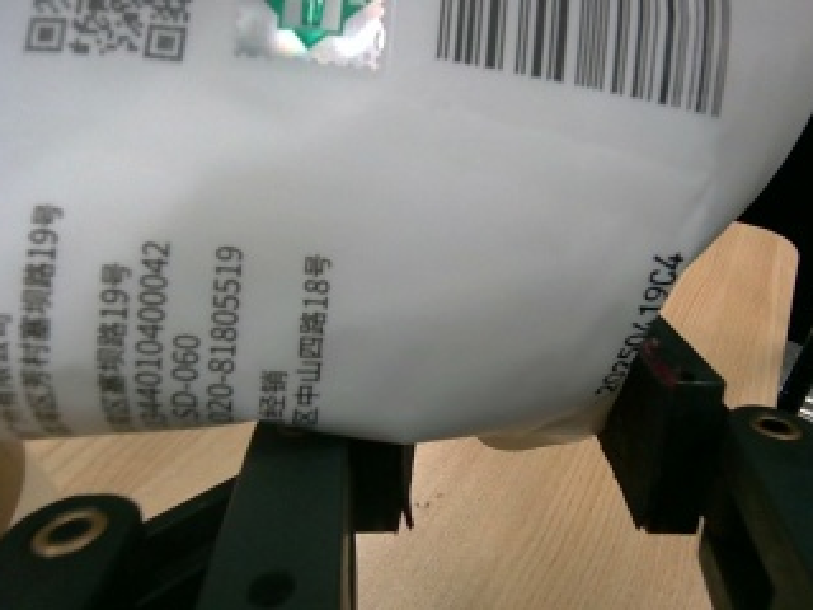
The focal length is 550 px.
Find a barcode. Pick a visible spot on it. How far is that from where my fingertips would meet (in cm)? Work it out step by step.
Where the fingertips would meet: pixel (497, 342), depth ≈ 11.4 cm
Barcode: pixel (641, 49), depth ≈ 5.9 cm
Ahead = object depth − fingertip depth = 5.9 − 11.4 = -5.5 cm
Right of the fingertips ≈ 1.1 cm
Down from the fingertips ≈ -3.5 cm
Straight-line distance = √(ahead² + right² + down²) = √((-5.5)² + 1.1² + (-3.5)²) = 6.6 cm
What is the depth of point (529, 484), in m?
0.191
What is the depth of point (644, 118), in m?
0.061
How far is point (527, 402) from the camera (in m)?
0.070
